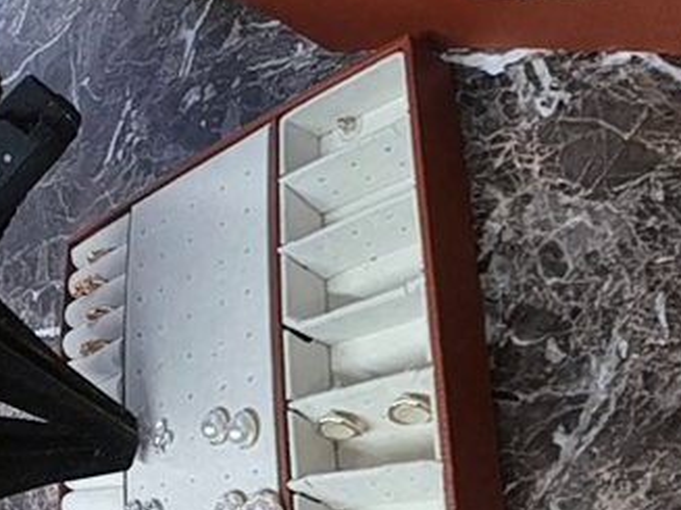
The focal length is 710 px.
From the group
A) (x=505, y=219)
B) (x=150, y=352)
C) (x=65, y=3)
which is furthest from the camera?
(x=65, y=3)

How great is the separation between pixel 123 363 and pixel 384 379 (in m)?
0.13

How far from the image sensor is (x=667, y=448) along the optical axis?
15.1 centimetres

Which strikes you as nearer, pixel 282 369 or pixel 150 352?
pixel 282 369

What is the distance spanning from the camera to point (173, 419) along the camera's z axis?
244 mm

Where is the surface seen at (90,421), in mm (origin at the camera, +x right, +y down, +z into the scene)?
(-87, 56, 233)

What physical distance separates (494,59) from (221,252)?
0.11 m

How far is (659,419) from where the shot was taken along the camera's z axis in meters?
0.15

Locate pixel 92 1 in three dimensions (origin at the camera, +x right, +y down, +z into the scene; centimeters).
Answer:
(-18.2, -18.3, 47.6)

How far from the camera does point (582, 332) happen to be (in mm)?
174

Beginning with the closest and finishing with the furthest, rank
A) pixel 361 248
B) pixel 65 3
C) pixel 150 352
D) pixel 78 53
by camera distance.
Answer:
pixel 361 248, pixel 150 352, pixel 78 53, pixel 65 3

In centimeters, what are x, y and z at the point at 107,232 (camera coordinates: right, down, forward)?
(-10.6, -1.1, 31.4)

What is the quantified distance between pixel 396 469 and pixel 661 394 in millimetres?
69

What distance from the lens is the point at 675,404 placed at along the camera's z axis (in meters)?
0.15

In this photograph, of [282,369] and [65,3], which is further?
[65,3]

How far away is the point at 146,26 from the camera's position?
396 millimetres

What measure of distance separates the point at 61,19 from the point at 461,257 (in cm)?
44.9

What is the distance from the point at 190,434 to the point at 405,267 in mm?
93

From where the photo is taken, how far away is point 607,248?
175 mm

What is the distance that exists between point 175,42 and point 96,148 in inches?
3.18

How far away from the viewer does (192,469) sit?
23.0 centimetres

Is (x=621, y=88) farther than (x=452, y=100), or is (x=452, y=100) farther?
(x=452, y=100)

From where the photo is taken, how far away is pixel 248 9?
1.055 ft
